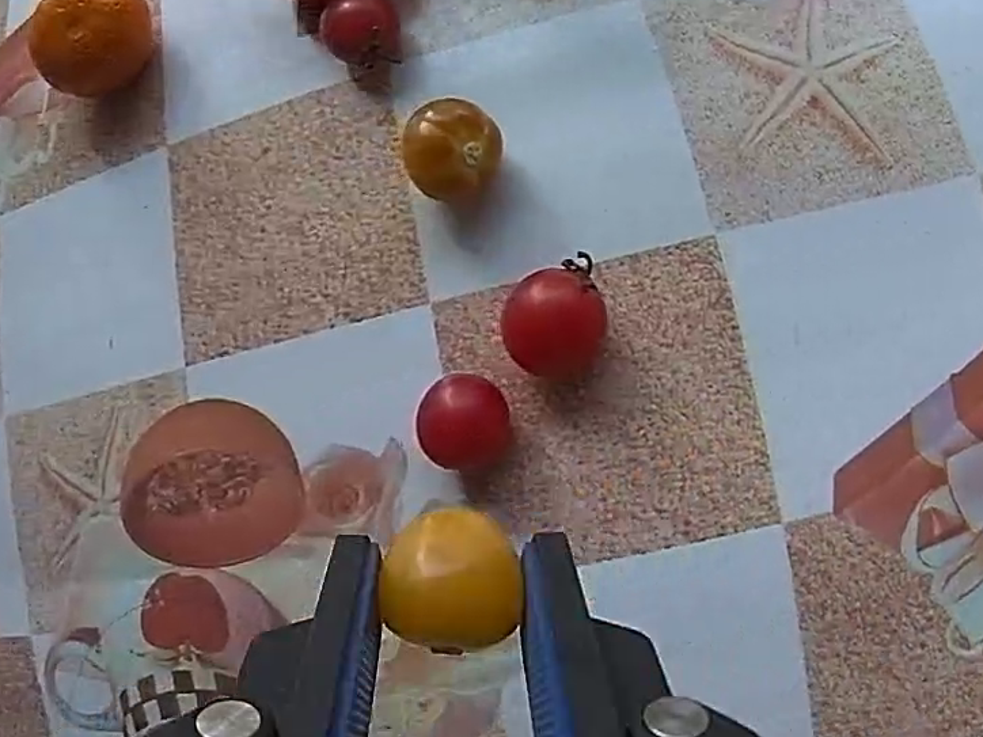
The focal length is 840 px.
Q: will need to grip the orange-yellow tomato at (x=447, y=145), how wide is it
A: 2.2 cm.
